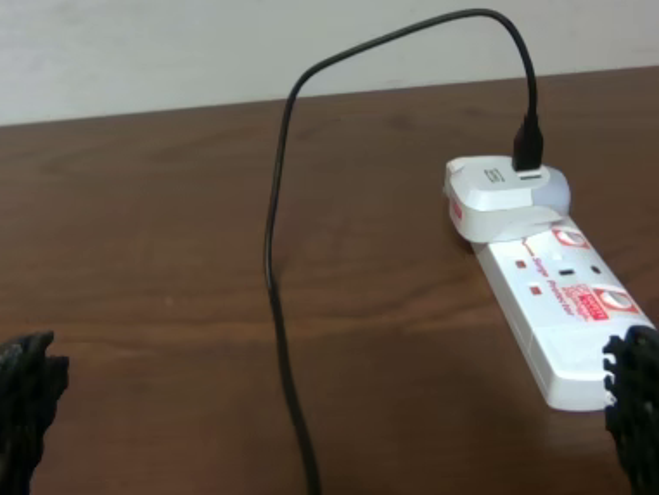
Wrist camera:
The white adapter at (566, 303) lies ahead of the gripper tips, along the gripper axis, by 16.5 cm.
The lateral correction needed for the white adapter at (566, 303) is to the right.
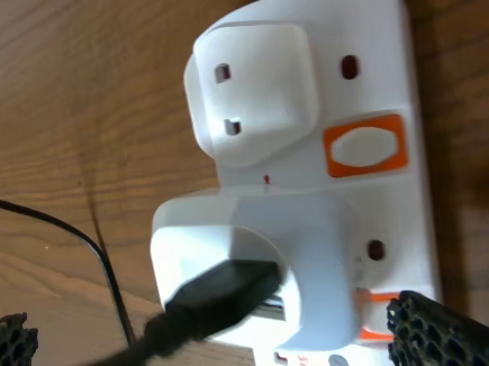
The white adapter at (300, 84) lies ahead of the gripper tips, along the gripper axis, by 4.1 cm.
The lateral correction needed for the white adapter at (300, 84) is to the right.
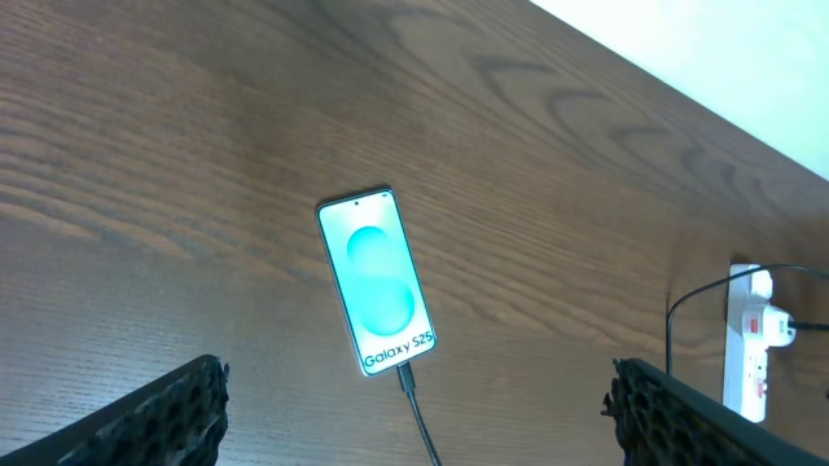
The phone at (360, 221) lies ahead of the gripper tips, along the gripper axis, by 25.0 cm.
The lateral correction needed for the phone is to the left.
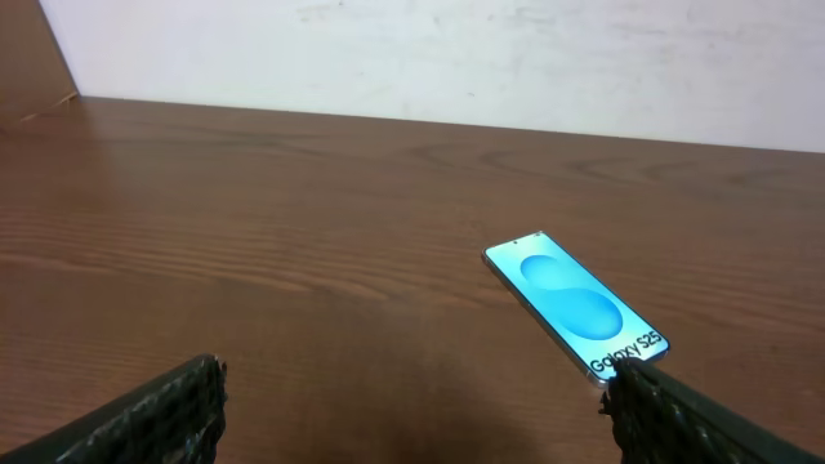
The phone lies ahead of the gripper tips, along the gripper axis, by 17.2 cm.
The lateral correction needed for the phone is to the right.
